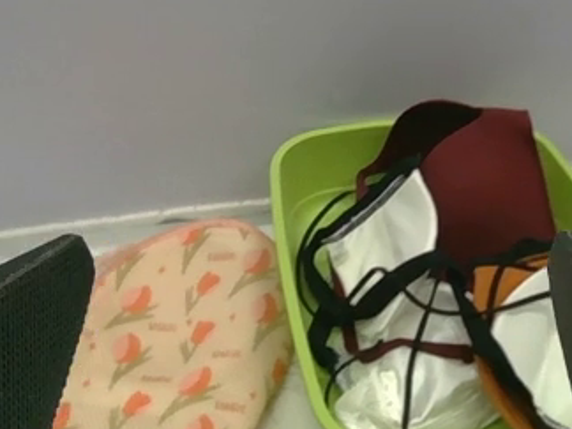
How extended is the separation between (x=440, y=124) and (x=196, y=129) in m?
0.223

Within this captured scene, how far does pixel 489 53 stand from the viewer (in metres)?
0.709

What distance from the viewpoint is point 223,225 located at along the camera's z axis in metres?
0.677

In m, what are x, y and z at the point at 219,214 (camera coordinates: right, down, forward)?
(-0.063, -0.001, 0.768)

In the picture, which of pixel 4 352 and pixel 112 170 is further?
pixel 112 170

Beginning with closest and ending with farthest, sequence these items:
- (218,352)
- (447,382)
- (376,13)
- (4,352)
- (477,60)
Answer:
(4,352) → (447,382) → (218,352) → (376,13) → (477,60)

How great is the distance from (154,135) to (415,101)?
24.9cm

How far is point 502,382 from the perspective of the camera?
529 millimetres

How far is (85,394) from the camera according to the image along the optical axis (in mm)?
581

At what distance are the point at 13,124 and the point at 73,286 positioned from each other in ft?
1.882

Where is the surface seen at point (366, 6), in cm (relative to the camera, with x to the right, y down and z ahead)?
(7.0, -18.2, 65.2)

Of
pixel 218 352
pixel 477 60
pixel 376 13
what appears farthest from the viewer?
pixel 477 60

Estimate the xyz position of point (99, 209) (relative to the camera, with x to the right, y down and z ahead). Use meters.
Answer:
(-0.177, -0.006, 0.756)

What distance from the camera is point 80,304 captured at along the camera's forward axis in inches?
5.91

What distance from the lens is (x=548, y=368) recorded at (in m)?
0.560

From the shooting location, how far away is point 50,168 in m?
0.715

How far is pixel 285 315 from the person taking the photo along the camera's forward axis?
0.631 m

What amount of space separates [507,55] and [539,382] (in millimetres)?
319

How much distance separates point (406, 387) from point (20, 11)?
0.414 metres

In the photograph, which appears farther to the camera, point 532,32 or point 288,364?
point 532,32

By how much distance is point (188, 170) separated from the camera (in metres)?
0.742

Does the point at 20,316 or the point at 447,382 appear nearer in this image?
the point at 20,316

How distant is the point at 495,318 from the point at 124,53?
36.9cm
